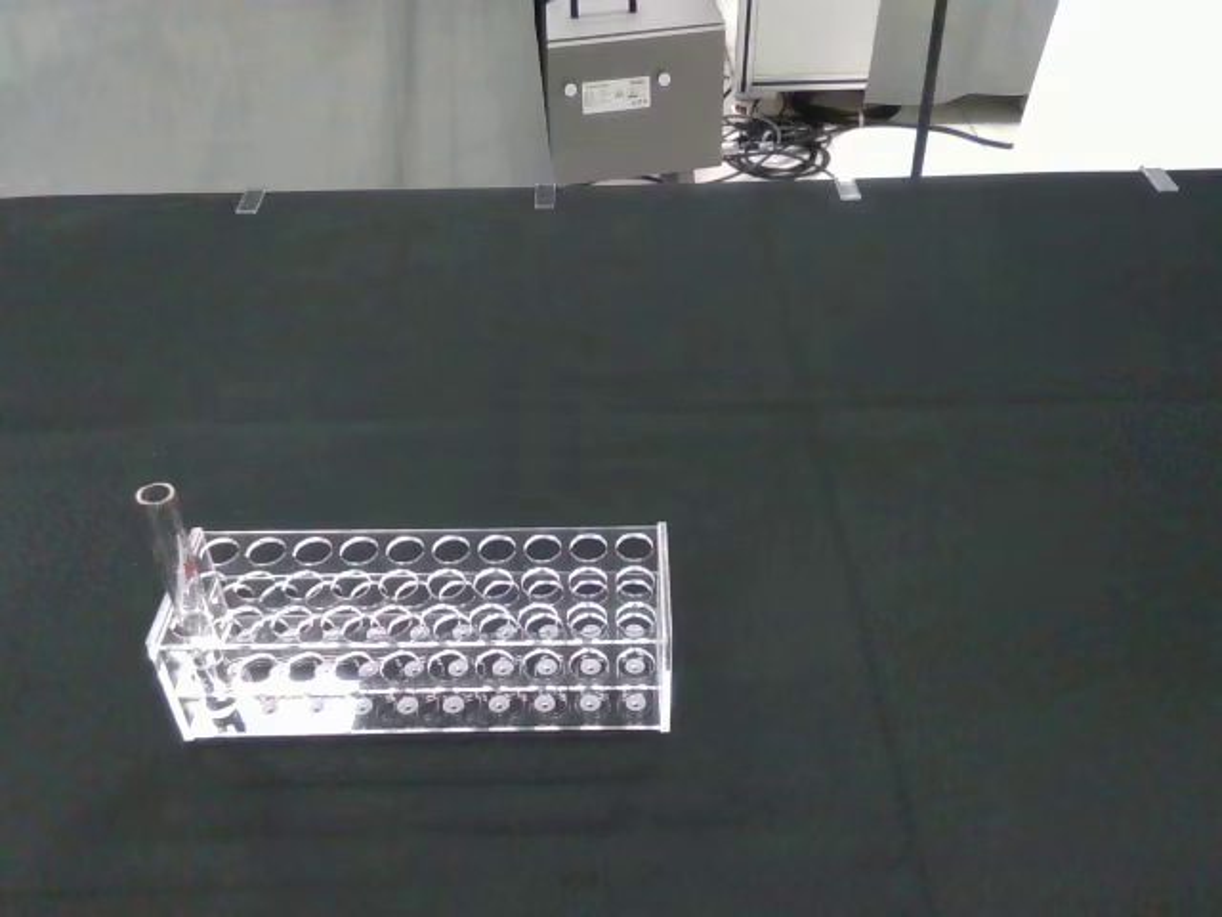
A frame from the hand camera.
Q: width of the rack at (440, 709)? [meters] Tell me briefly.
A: The rack at (440, 709) measures 0.104 meters across.
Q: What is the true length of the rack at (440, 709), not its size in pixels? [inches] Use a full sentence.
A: From one end to the other, the rack at (440, 709) is roughly 9.9 inches.
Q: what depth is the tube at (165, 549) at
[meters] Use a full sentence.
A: The tube at (165, 549) appears at a camera distance of 0.540 meters.
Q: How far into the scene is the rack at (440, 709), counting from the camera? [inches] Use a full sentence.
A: The distance from the camera to the rack at (440, 709) is 24.0 inches.
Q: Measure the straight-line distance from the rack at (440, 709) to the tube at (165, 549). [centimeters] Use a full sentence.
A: The segment joining the rack at (440, 709) and the tube at (165, 549) has a length of 16.2 centimeters.
